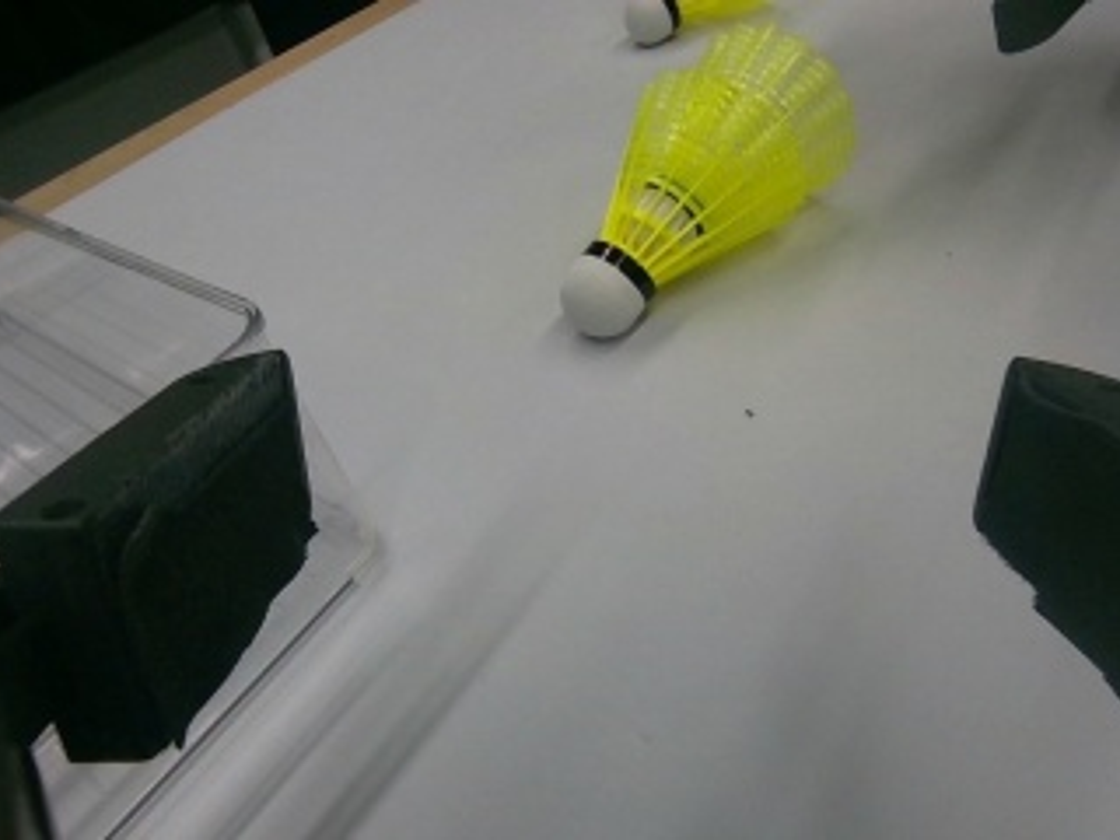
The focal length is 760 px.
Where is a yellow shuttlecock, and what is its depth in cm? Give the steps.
Position in the image: (740, 134)
Edges: (642, 106), (737, 244)
Apparent size = sqrt((737 - 642)**2 + (244 - 106)**2) = 168 px
Actual size ~ 5.6 cm
Depth = focal length * actual size / apparent size = 760 * 5.6 / 168 = 25.3 cm
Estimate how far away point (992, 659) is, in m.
0.157
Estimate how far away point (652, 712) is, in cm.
16.1
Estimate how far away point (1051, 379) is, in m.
0.081
